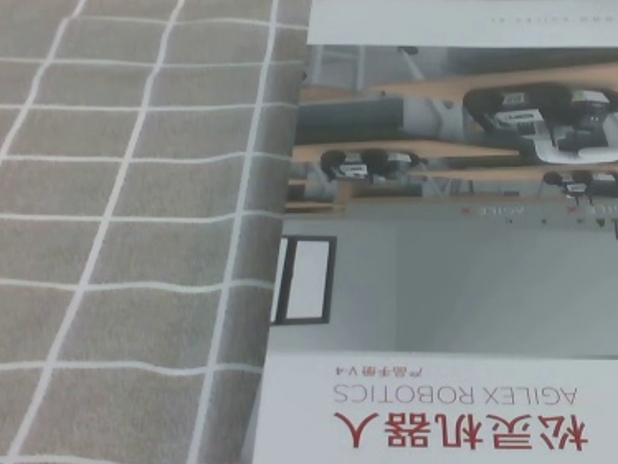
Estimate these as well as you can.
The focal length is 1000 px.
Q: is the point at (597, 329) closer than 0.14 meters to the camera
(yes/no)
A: no
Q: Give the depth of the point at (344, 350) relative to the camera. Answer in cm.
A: It's about 27.7 centimeters away.
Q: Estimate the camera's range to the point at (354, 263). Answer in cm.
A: I'd say 30.9 centimeters.
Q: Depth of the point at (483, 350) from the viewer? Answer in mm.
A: 274 millimeters or so.
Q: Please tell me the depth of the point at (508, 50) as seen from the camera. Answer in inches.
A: Estimated at 16.5 inches.
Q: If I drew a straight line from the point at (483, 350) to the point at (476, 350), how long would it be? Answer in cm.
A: It's about 0.2 centimeters.
